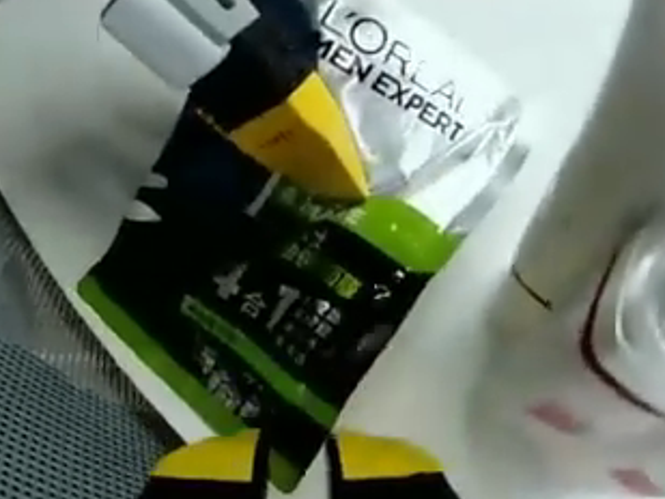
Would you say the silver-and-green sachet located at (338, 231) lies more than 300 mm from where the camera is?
No
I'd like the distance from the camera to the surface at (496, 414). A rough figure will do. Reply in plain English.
The camera is separated from the surface at (496, 414) by 133 mm.
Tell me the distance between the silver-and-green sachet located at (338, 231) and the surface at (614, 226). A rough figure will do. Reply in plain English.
Going straight from the silver-and-green sachet located at (338, 231) to the surface at (614, 226) covers 85 mm.
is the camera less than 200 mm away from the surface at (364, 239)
Yes
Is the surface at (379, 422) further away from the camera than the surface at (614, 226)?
Yes
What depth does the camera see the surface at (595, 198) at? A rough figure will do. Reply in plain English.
The camera sees the surface at (595, 198) at a depth of 76 mm.
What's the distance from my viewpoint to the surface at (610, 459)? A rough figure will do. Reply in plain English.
The surface at (610, 459) lies at roughly 82 mm from the camera.
